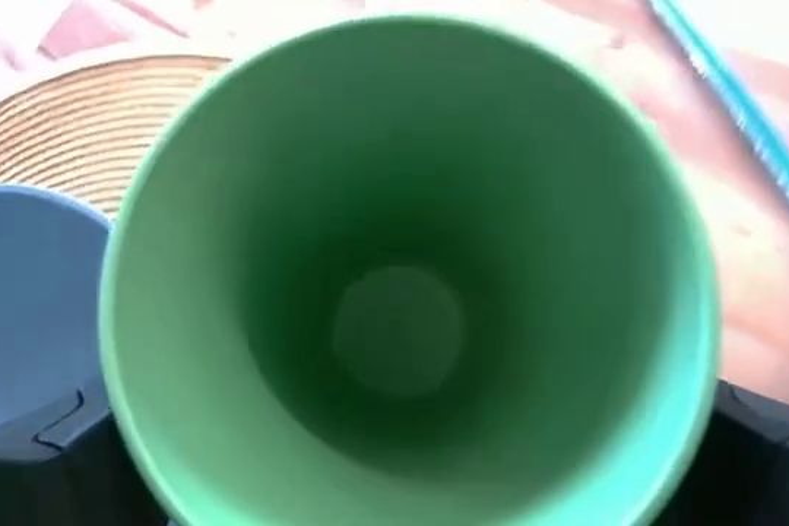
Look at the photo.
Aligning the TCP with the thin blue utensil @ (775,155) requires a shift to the right.
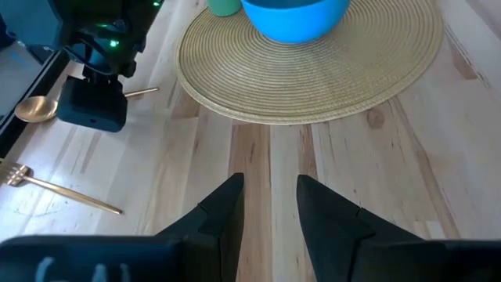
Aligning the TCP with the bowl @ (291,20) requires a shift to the right.
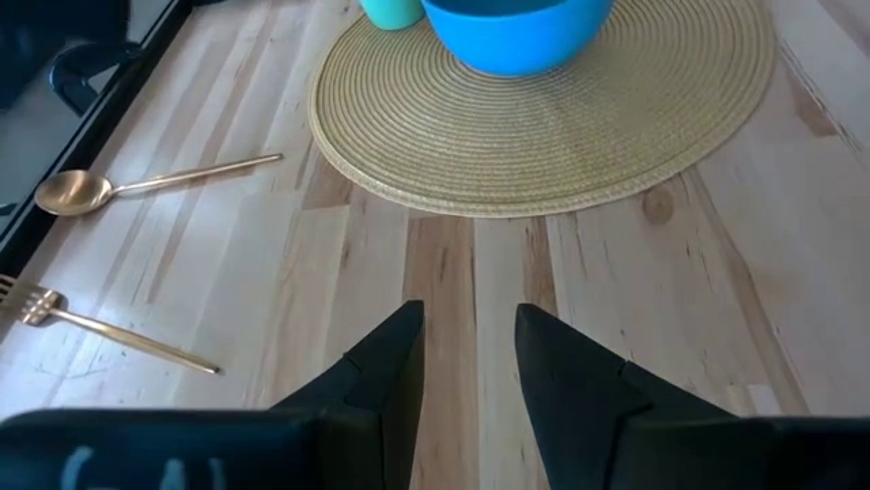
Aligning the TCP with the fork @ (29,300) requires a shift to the left.
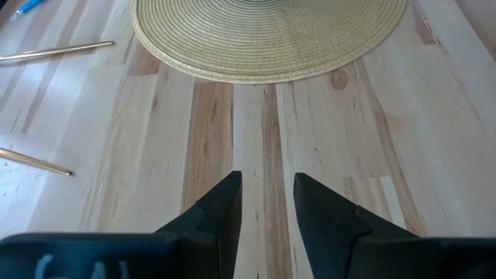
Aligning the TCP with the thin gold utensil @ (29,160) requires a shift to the left.
